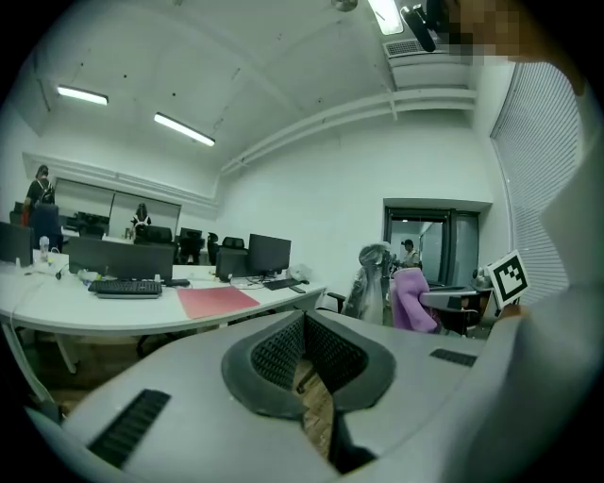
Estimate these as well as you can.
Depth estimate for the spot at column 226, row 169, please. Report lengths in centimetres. Measured from the camera, the spot at column 226, row 169 is 320.0 centimetres away.
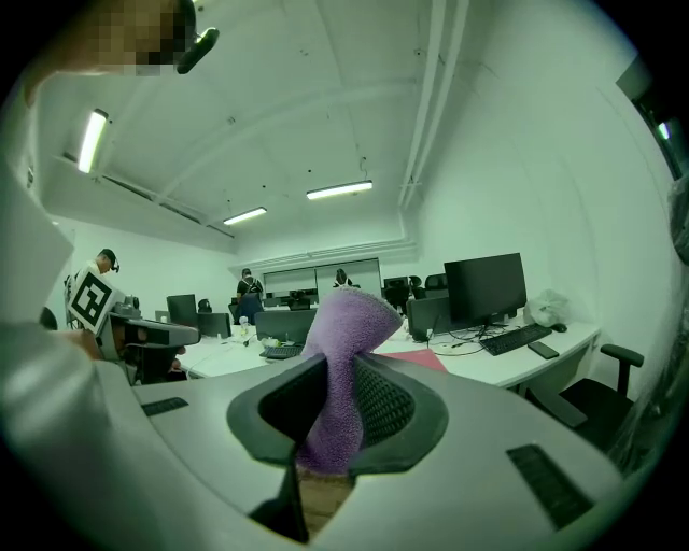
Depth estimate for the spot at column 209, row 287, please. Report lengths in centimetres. Measured from the camera, the spot at column 209, row 287 is 355.9 centimetres away.
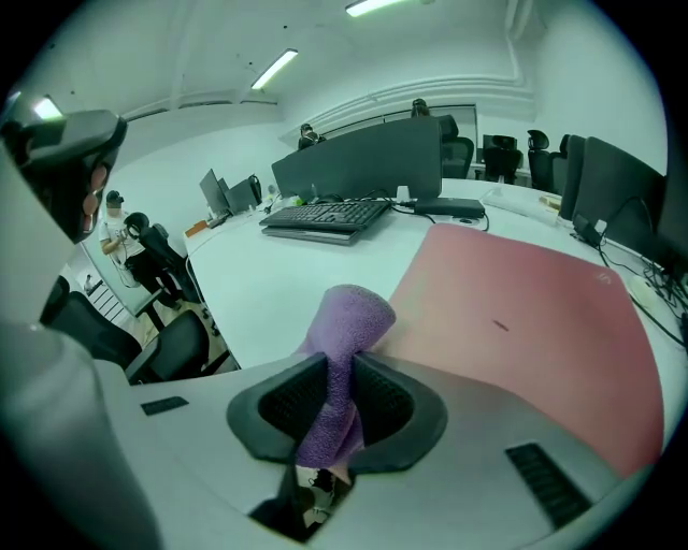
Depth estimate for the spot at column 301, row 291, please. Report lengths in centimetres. Measured from the camera, the spot at column 301, row 291 is 24.3 centimetres away.
